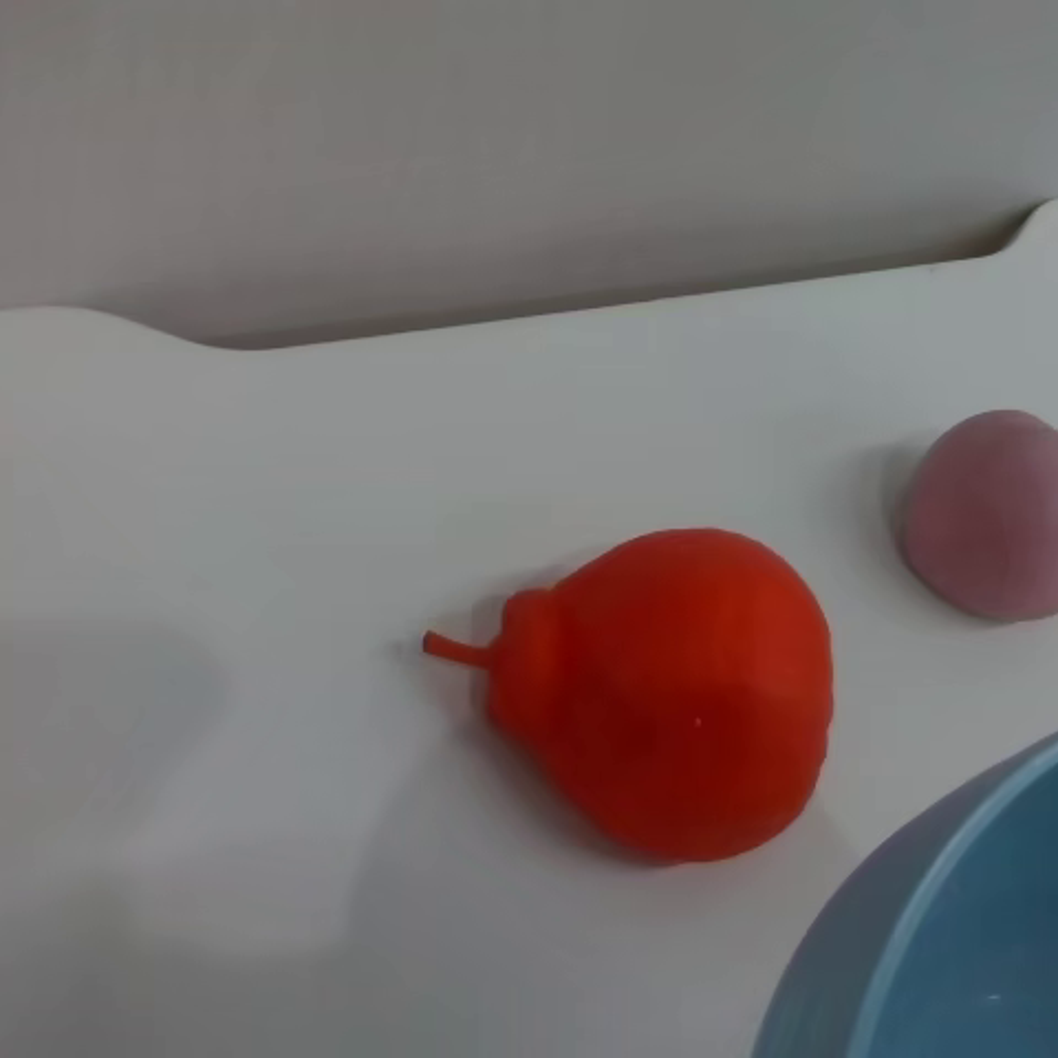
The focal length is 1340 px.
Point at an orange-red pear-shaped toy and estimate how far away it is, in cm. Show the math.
Location: (668, 688)
Edge pixels: (591, 560), (728, 856)
Apparent size = √((728 − 591)² + (856 − 560)²) = 326 px
Real size ≈ 8.1 cm
Distance = focal length × real size / apparent size = 1340 × 8.1 / 326 = 33.3 cm
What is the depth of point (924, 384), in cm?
47.1
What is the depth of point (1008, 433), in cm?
40.6
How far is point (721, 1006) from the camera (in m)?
0.337
